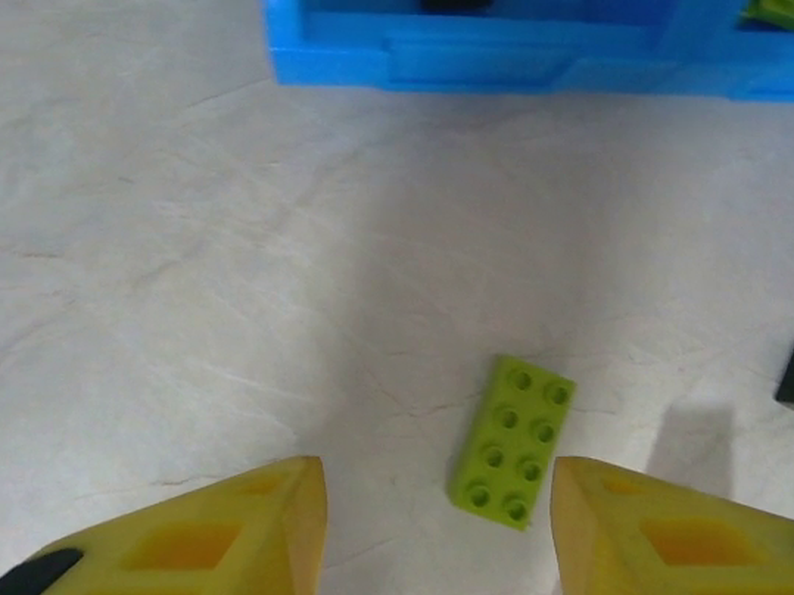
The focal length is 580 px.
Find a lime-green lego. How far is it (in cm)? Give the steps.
Pixel: (498, 474)
Opposite edges: (483, 515), (539, 368)
Apparent size = √((539 - 483)² + (515 - 368)²) = 157 px
True size ≈ 6.2 cm
Depth = focal length · true size / apparent size = 580 · 6.2 / 157 = 22.9 cm
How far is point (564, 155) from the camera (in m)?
0.266
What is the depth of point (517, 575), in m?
0.246
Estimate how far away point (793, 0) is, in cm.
27.3
